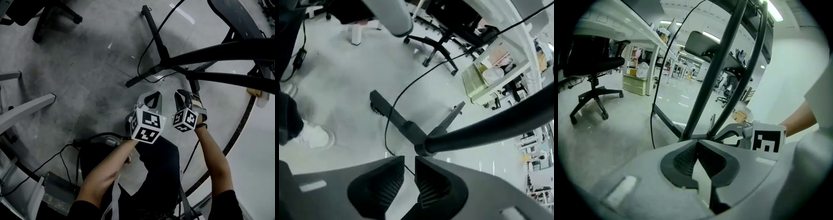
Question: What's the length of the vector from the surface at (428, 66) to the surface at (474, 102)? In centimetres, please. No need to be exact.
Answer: 60 centimetres

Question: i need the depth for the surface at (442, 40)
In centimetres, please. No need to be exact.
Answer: 69 centimetres

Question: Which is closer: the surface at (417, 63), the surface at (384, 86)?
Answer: the surface at (384, 86)

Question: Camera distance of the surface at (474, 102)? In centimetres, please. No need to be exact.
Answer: 87 centimetres

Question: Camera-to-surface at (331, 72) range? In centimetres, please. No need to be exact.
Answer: 34 centimetres

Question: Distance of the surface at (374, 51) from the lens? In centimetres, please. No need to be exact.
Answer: 55 centimetres

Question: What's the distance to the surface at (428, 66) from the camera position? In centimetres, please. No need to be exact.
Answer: 74 centimetres

